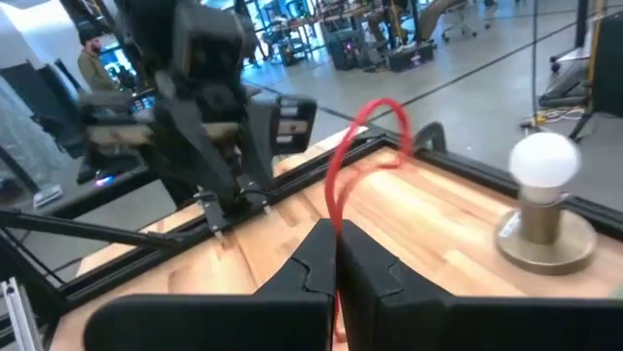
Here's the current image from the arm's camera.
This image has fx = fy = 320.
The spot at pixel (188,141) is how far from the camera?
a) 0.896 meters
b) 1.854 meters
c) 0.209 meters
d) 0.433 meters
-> c
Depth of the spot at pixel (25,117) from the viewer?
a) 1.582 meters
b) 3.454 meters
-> b
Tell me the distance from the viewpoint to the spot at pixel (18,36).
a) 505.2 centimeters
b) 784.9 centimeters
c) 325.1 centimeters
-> c
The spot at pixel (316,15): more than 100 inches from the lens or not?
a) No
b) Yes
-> b
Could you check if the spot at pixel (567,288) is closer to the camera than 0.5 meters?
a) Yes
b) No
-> a
